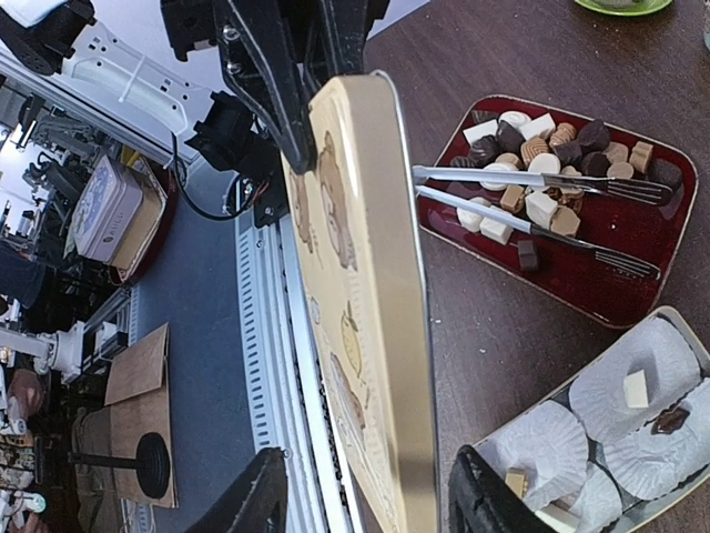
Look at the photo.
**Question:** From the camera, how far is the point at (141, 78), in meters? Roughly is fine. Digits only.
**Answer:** 0.34

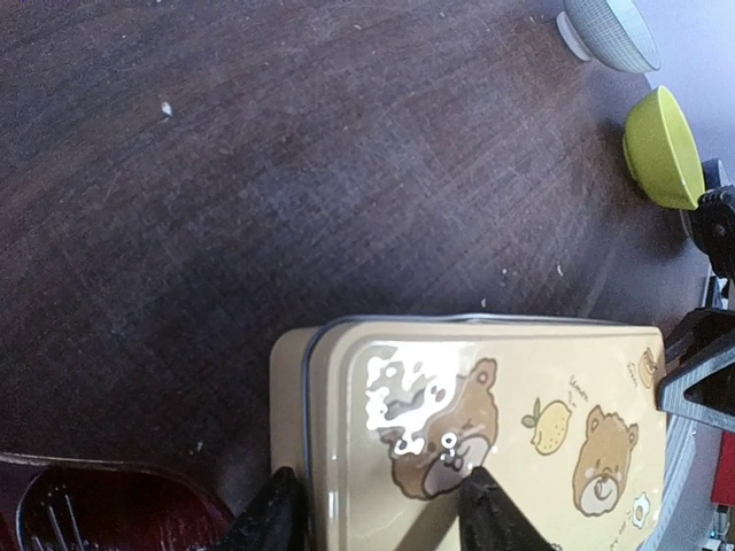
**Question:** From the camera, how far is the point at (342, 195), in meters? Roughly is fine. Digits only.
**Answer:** 0.14

